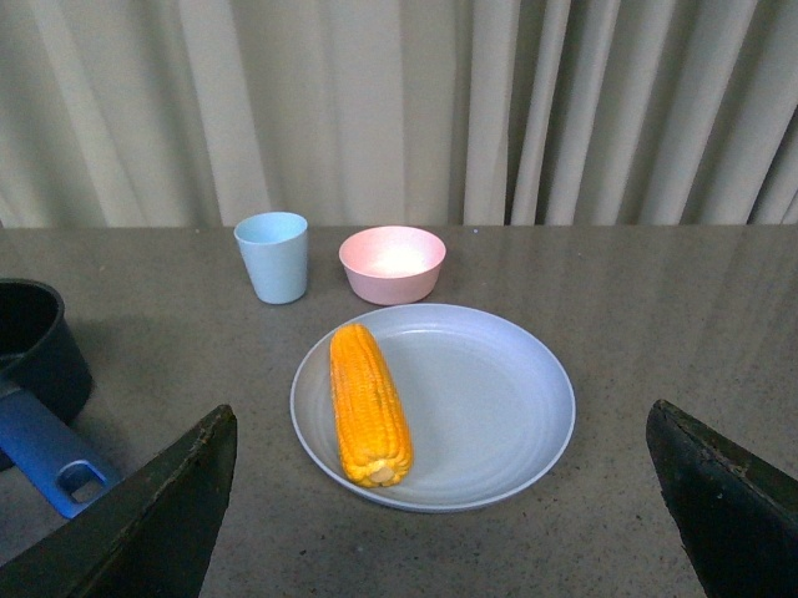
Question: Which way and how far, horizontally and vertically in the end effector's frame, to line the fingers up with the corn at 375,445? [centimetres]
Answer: To center the corn at 375,445 on the tool axis, the gripper moves 2.4 cm to the left and 17.7 cm down.

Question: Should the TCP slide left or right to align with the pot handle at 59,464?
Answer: Left!

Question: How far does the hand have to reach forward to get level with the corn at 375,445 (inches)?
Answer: Approx. 6.5 in.

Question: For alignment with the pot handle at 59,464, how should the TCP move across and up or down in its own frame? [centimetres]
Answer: You'd move 18.9 cm to the left and 13.5 cm down.

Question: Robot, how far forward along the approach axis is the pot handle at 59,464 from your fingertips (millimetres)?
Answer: Still 107 mm.

